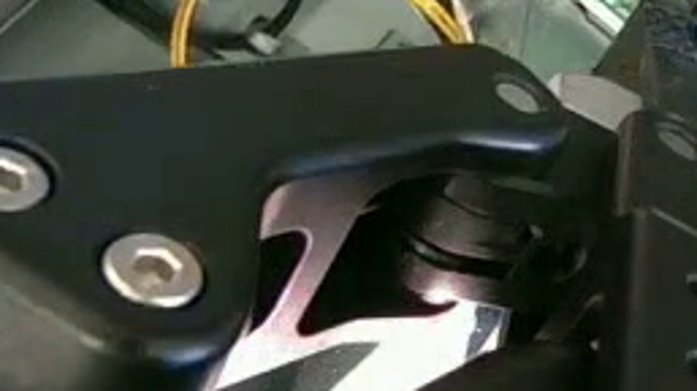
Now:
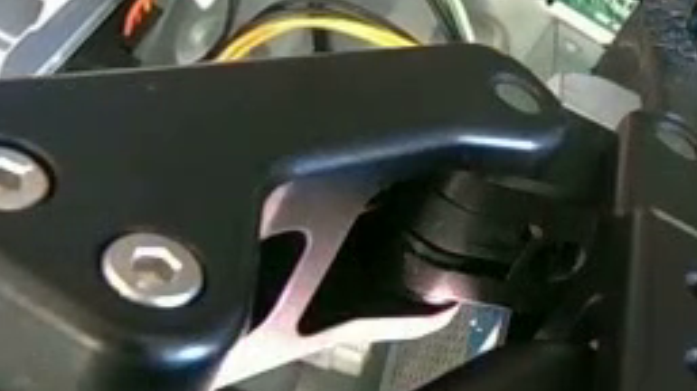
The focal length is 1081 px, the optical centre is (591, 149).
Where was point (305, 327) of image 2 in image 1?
on the gripper
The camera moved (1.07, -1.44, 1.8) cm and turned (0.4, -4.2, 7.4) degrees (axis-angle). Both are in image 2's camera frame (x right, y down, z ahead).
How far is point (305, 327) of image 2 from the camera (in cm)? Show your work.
Match in image 1: it moves with the camera, so can't triangulate
Depth ≈ 10.0 cm
